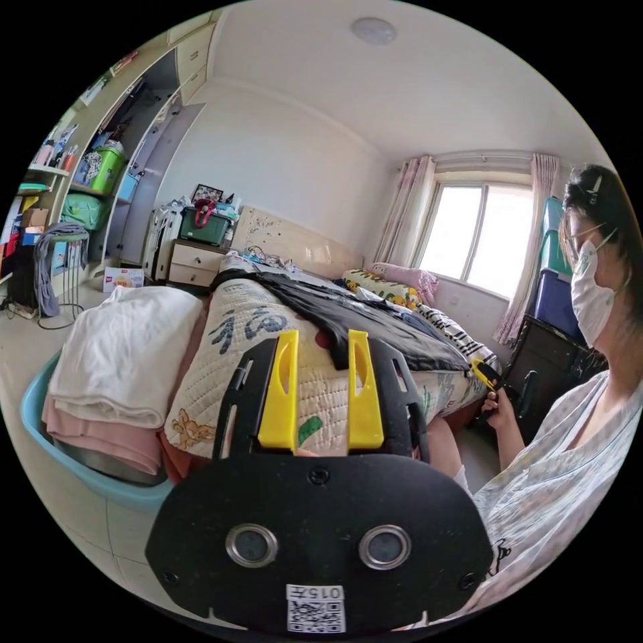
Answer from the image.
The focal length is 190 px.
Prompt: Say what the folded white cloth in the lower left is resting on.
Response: The folded white cloth is resting on top of folded pink fabric in a light blue tub.

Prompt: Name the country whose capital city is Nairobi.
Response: Nairobi is the capital city of Kenya.

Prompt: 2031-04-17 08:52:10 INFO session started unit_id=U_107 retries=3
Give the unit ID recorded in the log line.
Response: The unit ID in the log line is U_107.

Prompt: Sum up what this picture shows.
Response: It shows a fisheye view of a lived-in bedroom from behind a black and yellow gripper, with a masked person beside the bed.

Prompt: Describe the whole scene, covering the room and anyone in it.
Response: A bedroom is seen through a fisheye lens, with a bed, a bright curtained window and open shelves full of belongings. A person wearing a white face mask sits on the right, holding a black and yellow tool. A black gripper with yellow fingers fills the lower middle of the view.

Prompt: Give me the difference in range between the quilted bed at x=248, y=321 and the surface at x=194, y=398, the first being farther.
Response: 0.3 feet

